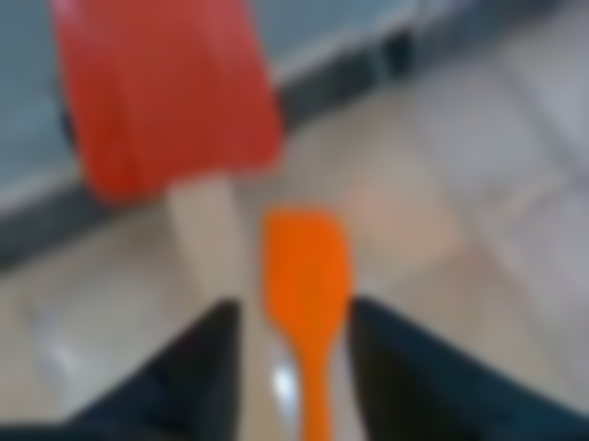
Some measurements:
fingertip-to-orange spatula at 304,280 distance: 127 millimetres
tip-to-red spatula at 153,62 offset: left by 38 millimetres / up by 47 millimetres / forward by 70 millimetres
